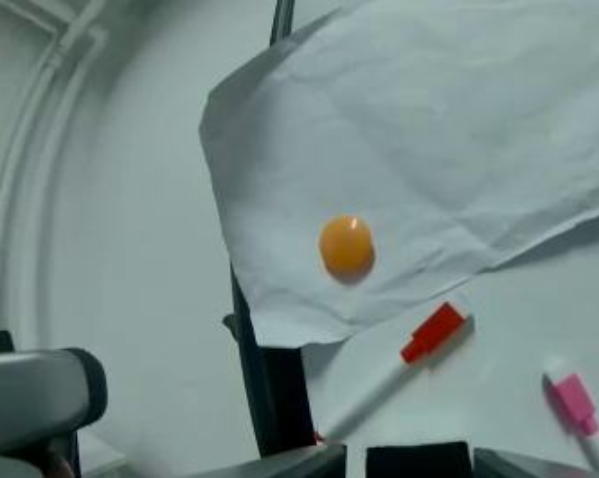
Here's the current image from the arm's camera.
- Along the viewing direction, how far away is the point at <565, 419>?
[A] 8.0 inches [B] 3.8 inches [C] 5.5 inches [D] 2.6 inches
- [D]
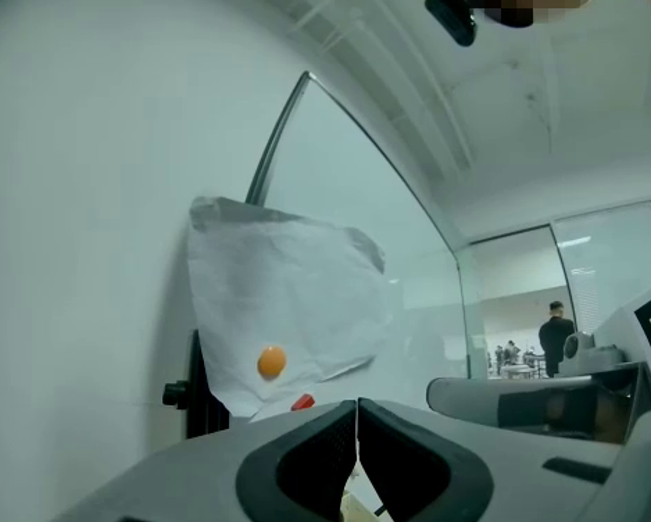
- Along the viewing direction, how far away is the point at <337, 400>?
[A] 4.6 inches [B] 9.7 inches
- [B]
